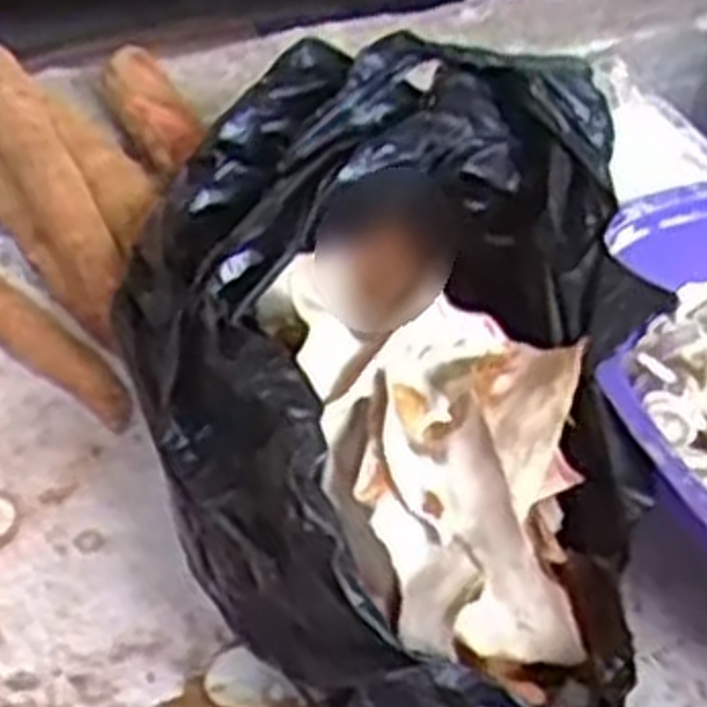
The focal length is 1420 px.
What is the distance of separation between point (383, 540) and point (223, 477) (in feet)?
0.196

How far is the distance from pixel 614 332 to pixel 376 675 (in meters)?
0.187

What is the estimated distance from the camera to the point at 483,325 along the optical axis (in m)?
0.591

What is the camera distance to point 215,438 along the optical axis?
510 mm

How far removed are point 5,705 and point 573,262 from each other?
28.9 cm

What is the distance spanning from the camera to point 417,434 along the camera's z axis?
0.536m

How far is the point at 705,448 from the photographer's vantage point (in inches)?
23.69

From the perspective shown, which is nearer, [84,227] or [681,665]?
[681,665]

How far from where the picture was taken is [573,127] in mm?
624

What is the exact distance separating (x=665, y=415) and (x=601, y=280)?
0.203ft

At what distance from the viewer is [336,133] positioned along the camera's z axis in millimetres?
607

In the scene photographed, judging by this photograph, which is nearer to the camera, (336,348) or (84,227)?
(336,348)

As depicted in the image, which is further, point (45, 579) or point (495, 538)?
point (45, 579)

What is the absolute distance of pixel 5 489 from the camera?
1.926ft

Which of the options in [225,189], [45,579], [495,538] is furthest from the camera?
[225,189]

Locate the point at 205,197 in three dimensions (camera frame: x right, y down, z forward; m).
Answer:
(-0.064, -0.068, 0.611)

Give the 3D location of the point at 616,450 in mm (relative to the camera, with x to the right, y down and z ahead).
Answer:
(98, 36, 548)

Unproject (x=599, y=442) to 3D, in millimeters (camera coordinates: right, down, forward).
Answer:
(93, 33, 552)

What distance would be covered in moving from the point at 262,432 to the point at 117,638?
0.375 ft

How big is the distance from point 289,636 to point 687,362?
0.239 m

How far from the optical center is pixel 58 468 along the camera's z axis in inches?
23.48

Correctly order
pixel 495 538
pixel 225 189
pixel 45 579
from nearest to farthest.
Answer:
pixel 495 538, pixel 45 579, pixel 225 189

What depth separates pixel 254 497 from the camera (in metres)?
0.489
